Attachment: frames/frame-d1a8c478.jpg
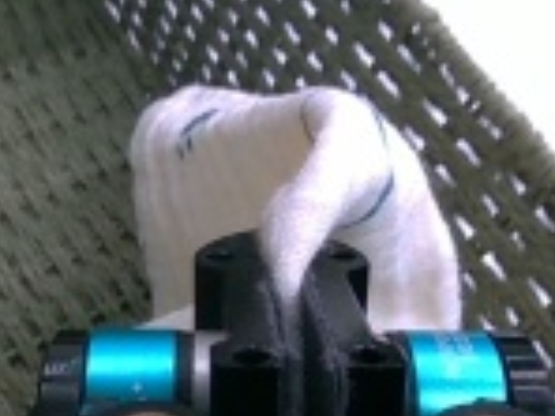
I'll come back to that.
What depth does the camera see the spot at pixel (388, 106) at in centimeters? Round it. ~23cm
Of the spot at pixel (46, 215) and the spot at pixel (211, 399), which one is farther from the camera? the spot at pixel (46, 215)
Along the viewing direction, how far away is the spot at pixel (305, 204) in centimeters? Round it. ~11cm
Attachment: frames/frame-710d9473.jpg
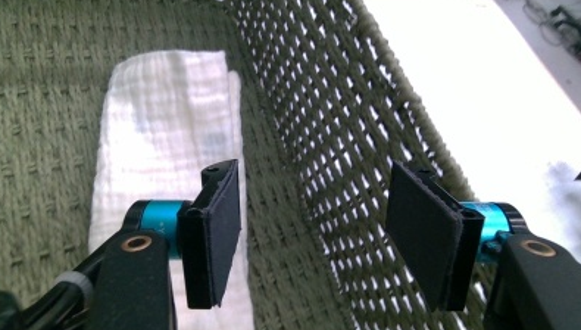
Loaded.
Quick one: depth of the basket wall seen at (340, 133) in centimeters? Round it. ~18cm
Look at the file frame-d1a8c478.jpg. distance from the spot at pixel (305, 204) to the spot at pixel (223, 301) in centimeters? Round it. ~2cm
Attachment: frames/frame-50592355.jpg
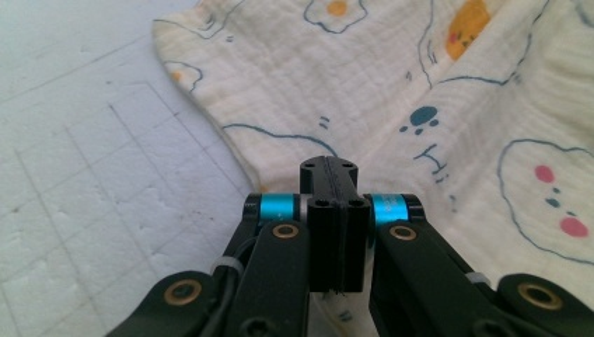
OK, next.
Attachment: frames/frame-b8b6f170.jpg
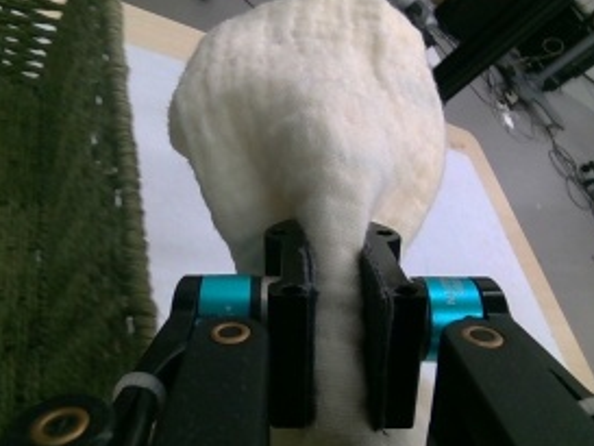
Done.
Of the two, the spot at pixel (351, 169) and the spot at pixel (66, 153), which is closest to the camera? the spot at pixel (351, 169)
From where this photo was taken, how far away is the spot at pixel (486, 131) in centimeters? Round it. ~257cm
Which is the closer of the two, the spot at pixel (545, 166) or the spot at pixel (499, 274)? the spot at pixel (499, 274)
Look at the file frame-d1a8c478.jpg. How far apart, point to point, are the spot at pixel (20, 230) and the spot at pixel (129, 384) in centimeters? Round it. ~19cm
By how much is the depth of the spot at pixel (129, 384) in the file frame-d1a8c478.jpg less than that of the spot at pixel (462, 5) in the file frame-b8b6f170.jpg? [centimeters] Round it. 259cm
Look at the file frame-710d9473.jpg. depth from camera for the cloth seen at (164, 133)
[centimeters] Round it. ~18cm
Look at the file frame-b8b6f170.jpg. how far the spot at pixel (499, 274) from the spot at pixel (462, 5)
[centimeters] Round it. ~257cm
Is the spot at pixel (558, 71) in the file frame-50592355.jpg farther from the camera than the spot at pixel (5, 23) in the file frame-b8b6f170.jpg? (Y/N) N
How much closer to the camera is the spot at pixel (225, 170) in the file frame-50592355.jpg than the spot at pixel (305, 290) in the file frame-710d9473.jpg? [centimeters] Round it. 8cm
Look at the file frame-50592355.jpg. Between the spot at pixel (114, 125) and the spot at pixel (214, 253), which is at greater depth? the spot at pixel (114, 125)
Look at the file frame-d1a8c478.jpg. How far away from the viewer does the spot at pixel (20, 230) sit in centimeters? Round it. ~26cm
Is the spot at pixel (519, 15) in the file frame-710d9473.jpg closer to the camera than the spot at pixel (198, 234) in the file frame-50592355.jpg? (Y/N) N
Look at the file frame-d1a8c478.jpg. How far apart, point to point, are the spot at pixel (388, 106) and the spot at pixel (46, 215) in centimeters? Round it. ~12cm
